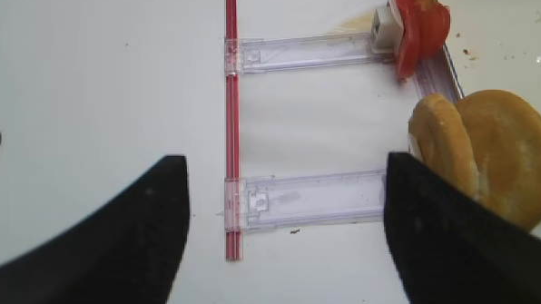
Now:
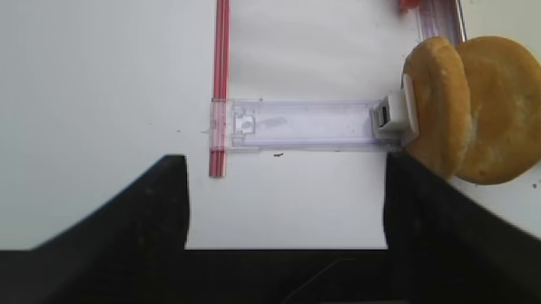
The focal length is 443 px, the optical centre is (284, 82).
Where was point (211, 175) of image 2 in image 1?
[227, 258]
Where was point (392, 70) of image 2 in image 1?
[398, 135]
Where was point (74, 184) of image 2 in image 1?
hidden
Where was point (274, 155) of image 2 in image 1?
[291, 232]
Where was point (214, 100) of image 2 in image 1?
[227, 180]
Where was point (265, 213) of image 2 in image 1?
[285, 294]
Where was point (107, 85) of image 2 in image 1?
[124, 175]
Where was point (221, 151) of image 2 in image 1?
[237, 231]
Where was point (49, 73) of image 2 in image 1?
[70, 168]
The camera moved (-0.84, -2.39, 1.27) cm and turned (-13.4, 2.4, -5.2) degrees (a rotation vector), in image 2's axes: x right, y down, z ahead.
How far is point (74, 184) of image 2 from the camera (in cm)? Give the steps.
Match in image 1: hidden, so can't triangulate
Depth by eye ≈ 31.2 cm
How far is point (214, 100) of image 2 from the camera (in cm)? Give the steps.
Match in image 1: (227, 180)
Lens distortion: small
With the camera's turn undone = (227, 180) rotated by (13.4, -2.4, 5.2) degrees = (206, 69)
Parallax in y = 69 - 100 = -31 px
Pixels from centre = 69 - 82 = -13 px
Depth = (focal length * move down - pixels from centre * move ahead) / parallax = (443 * (-2.39) - (-13) * 1.27) / (-31) = (-1058.77 - (-16.51)) / (-31) = -1042.26 / (-31) = 33.6 cm
